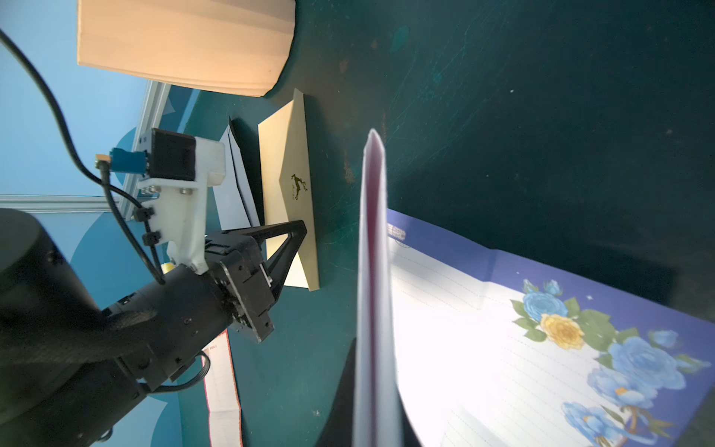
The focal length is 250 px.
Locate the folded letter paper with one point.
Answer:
(373, 270)

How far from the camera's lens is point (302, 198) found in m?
0.285

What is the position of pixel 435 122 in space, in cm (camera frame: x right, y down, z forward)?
(6.0, -6.4, 19.5)

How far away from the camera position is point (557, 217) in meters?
0.145

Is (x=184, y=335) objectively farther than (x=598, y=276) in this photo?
Yes

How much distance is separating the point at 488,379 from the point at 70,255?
101.2 centimetres

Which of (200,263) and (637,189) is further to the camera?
(200,263)

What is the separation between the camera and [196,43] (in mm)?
247

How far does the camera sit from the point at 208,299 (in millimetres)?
181

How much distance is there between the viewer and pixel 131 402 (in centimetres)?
15.6

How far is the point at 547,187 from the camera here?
14.8 cm

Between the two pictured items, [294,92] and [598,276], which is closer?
[598,276]

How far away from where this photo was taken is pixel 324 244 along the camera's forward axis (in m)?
0.279

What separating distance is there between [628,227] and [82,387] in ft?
0.992

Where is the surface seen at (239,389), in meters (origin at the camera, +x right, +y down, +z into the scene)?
(-0.199, 0.281, 0.423)

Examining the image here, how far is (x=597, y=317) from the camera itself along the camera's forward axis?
0.376 ft

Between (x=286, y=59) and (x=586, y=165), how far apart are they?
0.327 m

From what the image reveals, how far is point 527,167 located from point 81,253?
1036 millimetres
